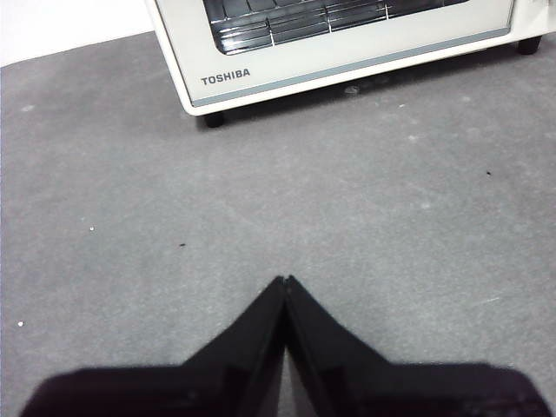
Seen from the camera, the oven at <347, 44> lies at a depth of 345 mm.
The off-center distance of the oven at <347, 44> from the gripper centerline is 54 mm to the right.
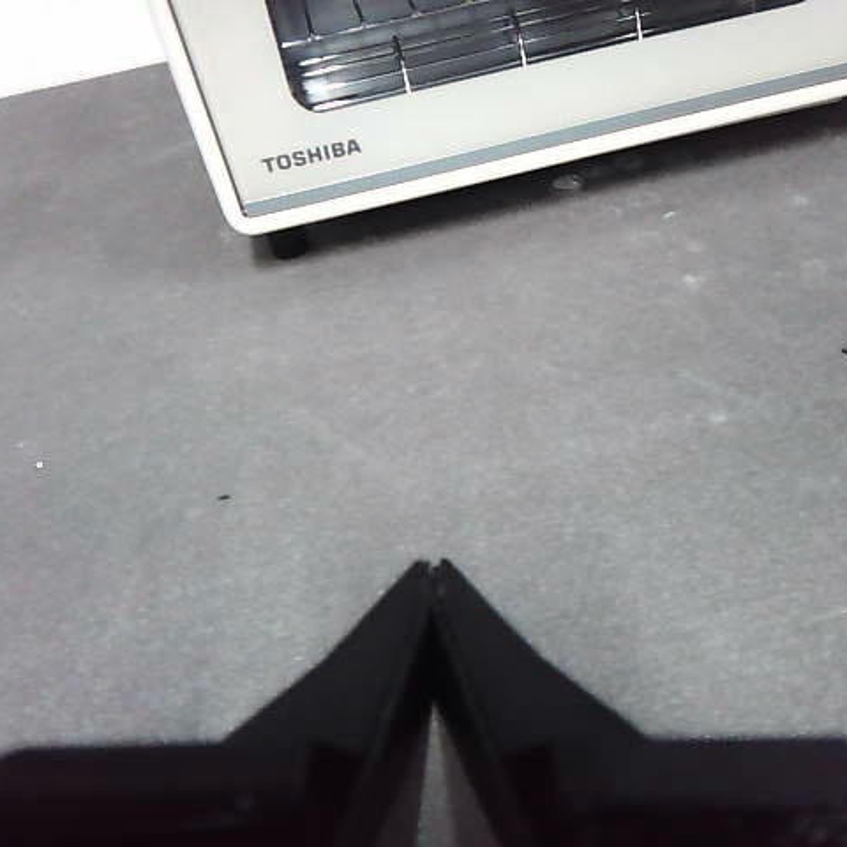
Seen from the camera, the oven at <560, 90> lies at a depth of 346 mm.
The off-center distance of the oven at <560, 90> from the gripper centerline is 54 mm to the right.
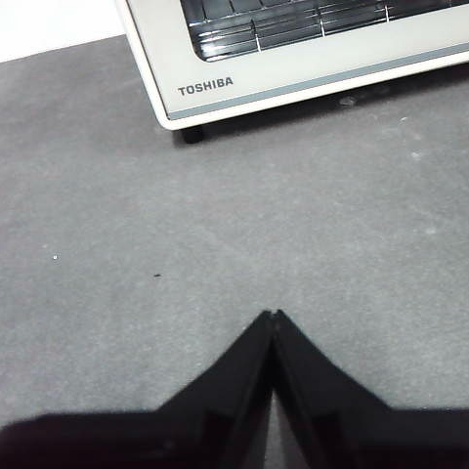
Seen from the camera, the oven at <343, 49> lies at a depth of 346 mm.
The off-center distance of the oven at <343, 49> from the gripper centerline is 54 mm to the right.
